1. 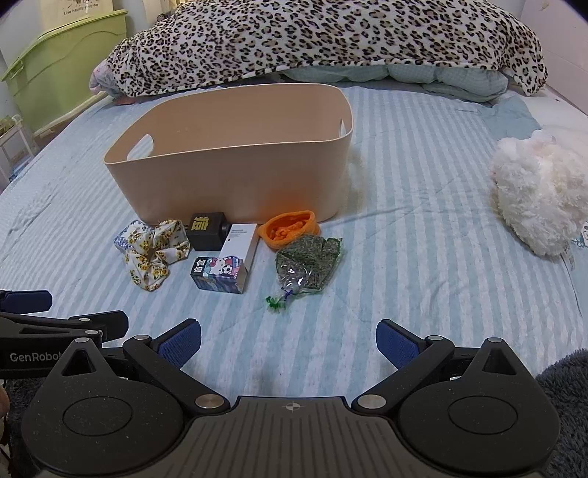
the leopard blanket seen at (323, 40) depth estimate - 541 millimetres
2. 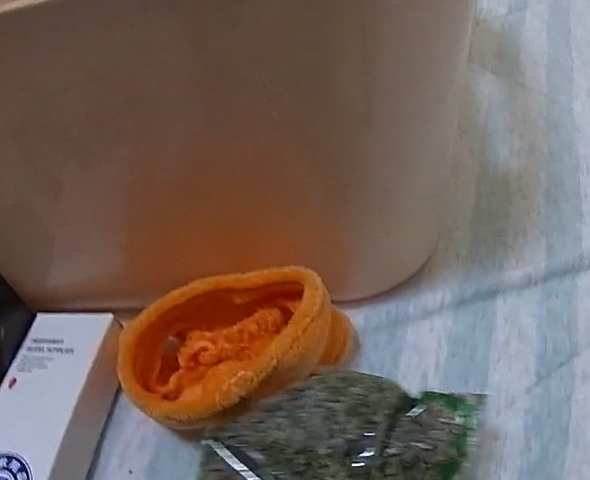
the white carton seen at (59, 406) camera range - 164 millimetres
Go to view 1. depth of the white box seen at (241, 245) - 285 millimetres
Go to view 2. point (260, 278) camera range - 165 millimetres
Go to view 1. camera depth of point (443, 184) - 345 millimetres
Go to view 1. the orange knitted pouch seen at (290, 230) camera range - 296 millimetres
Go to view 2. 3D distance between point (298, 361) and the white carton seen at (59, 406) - 69 millimetres
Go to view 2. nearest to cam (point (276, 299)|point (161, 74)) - point (161, 74)
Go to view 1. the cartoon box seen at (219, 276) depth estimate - 251 millimetres
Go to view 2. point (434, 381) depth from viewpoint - 168 millimetres
